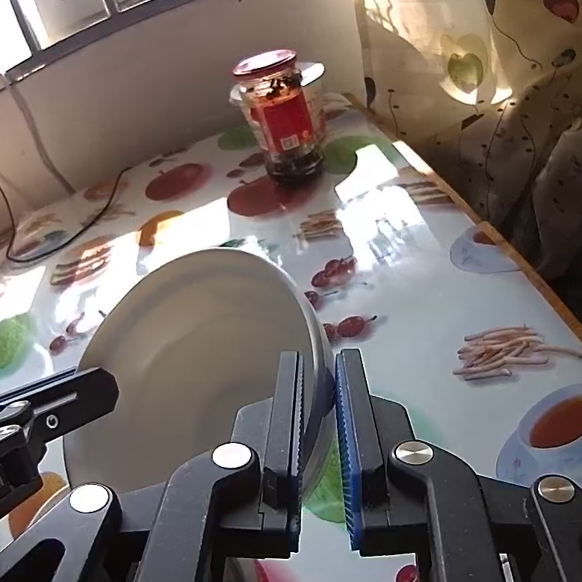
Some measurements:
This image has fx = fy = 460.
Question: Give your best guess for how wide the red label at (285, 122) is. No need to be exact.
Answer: 5 centimeters

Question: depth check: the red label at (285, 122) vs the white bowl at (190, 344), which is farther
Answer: the red label

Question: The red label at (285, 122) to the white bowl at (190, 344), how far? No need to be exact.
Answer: 32 centimeters

